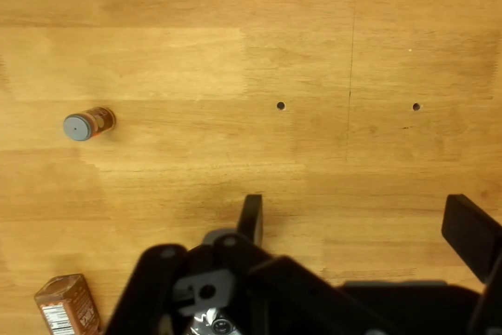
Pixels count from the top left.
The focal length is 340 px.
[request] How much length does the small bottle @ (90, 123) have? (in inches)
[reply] 2.3
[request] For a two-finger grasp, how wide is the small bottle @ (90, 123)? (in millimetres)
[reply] 28
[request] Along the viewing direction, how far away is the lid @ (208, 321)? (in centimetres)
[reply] 39.9
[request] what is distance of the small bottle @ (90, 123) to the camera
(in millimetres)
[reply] 349
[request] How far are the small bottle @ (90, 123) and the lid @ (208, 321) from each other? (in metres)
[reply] 0.254
